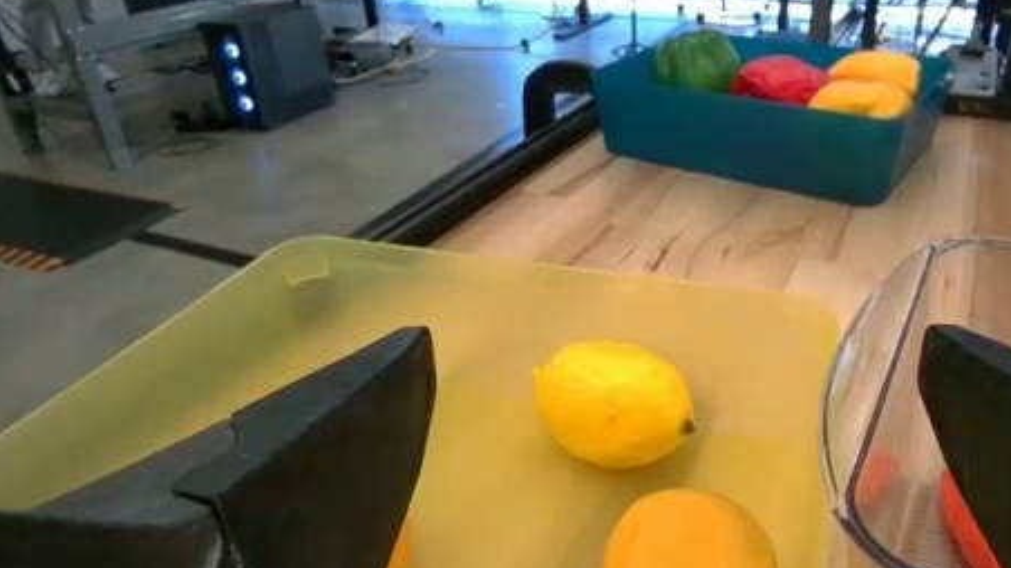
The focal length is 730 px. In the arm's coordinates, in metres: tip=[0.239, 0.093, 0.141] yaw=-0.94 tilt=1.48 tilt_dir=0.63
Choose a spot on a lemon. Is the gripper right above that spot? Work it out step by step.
Lemon: at (611, 390)
Where the gripper would land: below the picture
Gap right in the picture ~ -0.013 m
Gap up in the picture ~ 0.133 m
Picture right, in the arm's axes = (cos(yaw), sin(yaw)) = (cos(-0.94), sin(-0.94)) = (0.590, -0.808)
Picture up, in the arm's axes = (-sin(yaw), cos(yaw)) = (0.808, 0.590)
Move = gap right * picture right + gap up * picture up = -0.013 * (0.590, -0.808) + 0.133 * (0.808, 0.590) = (0.100, 0.089) m
Goal = tip + move = (0.239, 0.093) + (0.100, 0.089) = (0.339, 0.182) m
Length of the move = sqrt(0.100**2 + 0.089**2) = 0.134 m
Lined up (within 0.02 m)? 0.134 >= 0.02, so no
